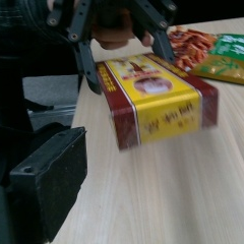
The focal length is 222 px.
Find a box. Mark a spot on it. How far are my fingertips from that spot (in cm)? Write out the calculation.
Where the fingertips would meet: pixel (169, 134), depth ≈ 11.2 cm
Box: pixel (156, 102), depth ≈ 11.5 cm
Forward = object depth - fingertip depth = 11.5 - 11.2 = 0.3 cm
Right of the fingertips ≈ -0.7 cm
Down from the fingertips ≈ -1.7 cm
Straight-line distance = √(forward² + right² + down²) = √(0.3² + (-0.7)² + (-1.7)²) = 1.9 cm
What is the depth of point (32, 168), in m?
0.061
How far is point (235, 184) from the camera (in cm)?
21.7
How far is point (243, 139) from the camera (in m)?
0.254
